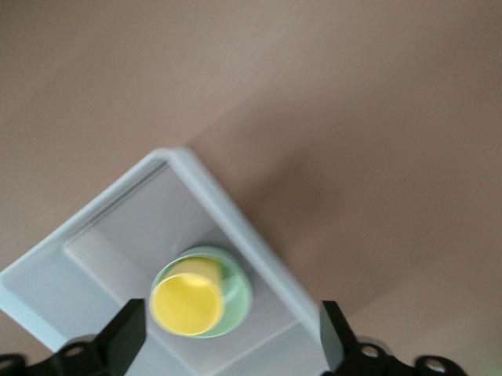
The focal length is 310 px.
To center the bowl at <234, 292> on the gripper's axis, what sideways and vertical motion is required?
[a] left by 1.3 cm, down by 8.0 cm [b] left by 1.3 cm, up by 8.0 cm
[a]
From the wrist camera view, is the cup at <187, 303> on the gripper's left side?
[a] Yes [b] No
[a]
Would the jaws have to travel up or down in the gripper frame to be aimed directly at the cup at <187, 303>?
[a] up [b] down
[b]
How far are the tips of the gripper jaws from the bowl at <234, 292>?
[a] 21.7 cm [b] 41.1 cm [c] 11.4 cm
[a]
